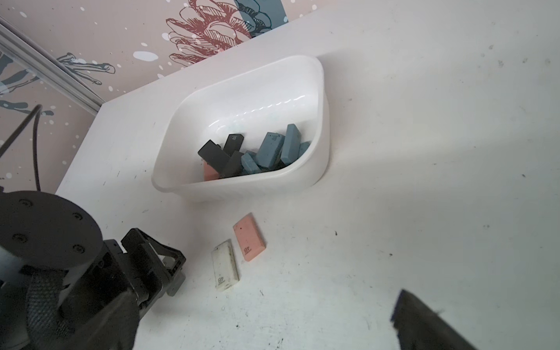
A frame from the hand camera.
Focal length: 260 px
1. Distance from camera to the storage box at (321, 106): does it exceed 5.7 inches?
yes
2. Need the farther of the surface at (533, 0) and the surface at (26, 290) from the camera.
the surface at (533, 0)
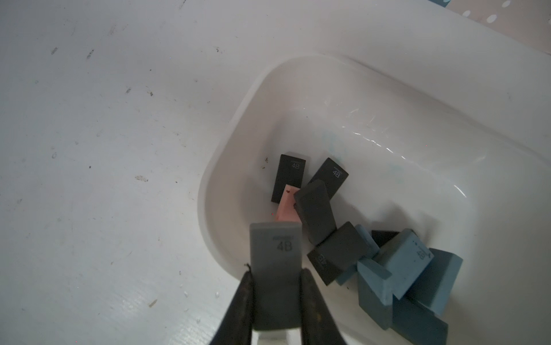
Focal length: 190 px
3. Distance from camera to the grey eraser at (275, 248): does it exceed 9 inches?
no
4. Need the farther of the white storage box at (214, 179) and the surface at (244, 318) from the camera.
the white storage box at (214, 179)
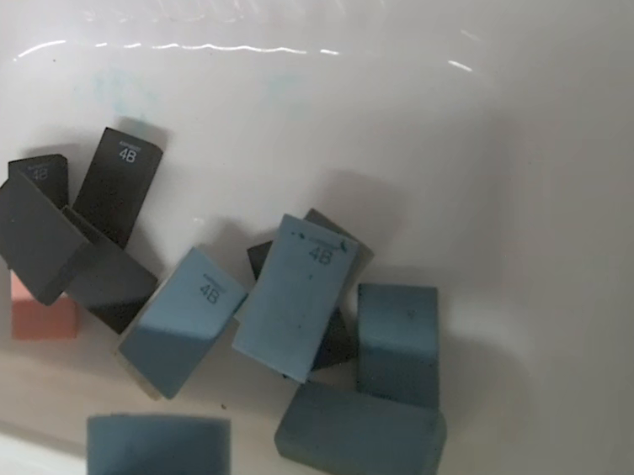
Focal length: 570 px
5. Distance from camera to the surface at (422, 449): does it exceed 4 inches?
yes
6. Need the farther of the blue eraser at (156, 460) and the surface at (404, 223) from the camera.
the surface at (404, 223)
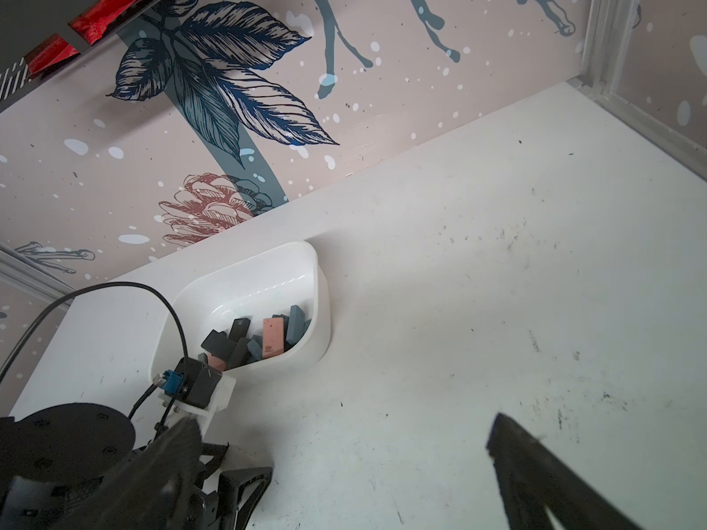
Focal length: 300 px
7. Distance from camera to the storage box at (317, 293): does it exceed 33 inches?
no
8. Need the farther of the surface at (487, 157) and the surface at (151, 210) from the camera.
the surface at (151, 210)
